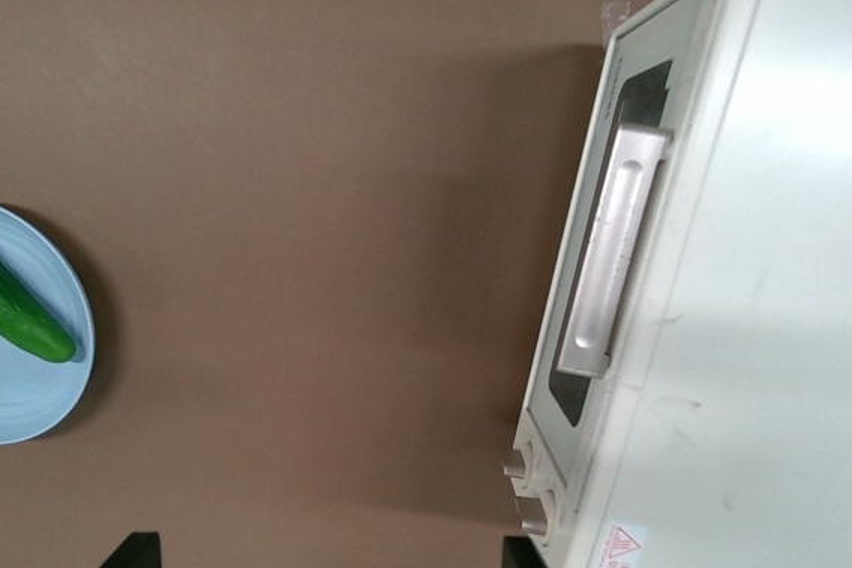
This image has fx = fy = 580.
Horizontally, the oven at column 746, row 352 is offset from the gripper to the right.
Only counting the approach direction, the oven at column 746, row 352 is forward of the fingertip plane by 15 cm.
